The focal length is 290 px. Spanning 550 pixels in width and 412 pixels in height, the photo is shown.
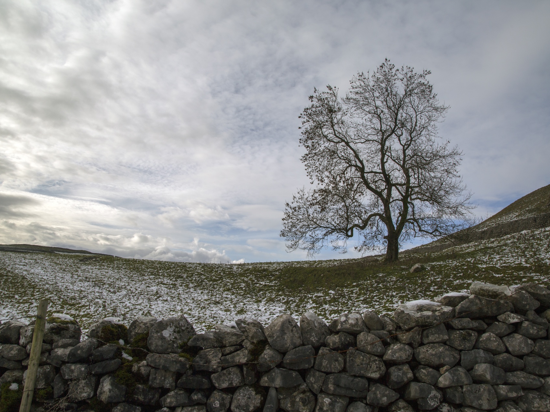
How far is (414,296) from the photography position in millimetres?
9381

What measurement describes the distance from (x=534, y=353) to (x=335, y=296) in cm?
670

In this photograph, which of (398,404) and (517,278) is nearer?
(398,404)

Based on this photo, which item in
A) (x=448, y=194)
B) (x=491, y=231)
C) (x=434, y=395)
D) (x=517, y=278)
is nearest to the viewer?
(x=434, y=395)

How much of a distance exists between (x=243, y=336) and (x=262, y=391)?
2.72ft

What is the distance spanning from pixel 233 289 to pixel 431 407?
10.8 metres

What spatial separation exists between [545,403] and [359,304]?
531 cm

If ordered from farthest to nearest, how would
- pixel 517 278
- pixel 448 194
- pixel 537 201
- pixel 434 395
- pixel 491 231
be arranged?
pixel 537 201, pixel 491 231, pixel 448 194, pixel 517 278, pixel 434 395

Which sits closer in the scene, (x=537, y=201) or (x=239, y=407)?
(x=239, y=407)

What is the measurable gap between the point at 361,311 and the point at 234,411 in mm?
5325

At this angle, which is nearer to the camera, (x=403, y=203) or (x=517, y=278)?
(x=517, y=278)

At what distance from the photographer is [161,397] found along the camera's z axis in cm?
443

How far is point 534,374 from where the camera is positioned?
432 centimetres

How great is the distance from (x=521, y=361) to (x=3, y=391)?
7.97 m

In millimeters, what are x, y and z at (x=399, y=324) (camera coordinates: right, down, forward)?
(1941, 1845, 4474)

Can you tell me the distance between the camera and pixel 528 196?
34985 mm

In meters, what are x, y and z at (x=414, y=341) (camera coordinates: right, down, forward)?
(2.10, 2.04, 4.32)

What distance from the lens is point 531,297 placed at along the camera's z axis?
14.9 ft

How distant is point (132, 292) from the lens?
44.0 feet

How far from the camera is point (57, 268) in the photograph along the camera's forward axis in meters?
18.8

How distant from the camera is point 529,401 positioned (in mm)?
4187

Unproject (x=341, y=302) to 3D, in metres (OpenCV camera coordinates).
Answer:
(2.31, 3.36, 9.94)

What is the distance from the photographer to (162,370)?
442 centimetres
